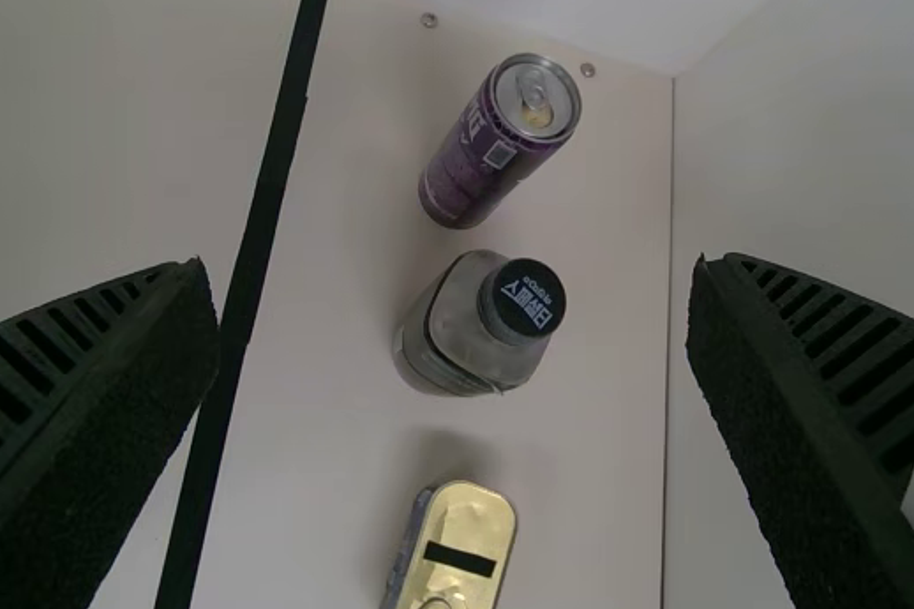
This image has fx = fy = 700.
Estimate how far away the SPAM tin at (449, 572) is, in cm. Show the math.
Actual size ≈ 6.0 cm
Opposite edges: (397, 559), (498, 586)
Apparent size = √((498 - 397)² + (586 - 559)²) = 105 px
Depth = focal length × actual size / apparent size = 700 × 6.0 / 105 = 40.0 cm
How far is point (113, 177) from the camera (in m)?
0.430
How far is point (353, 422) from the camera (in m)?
0.437
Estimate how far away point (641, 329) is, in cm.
53.0
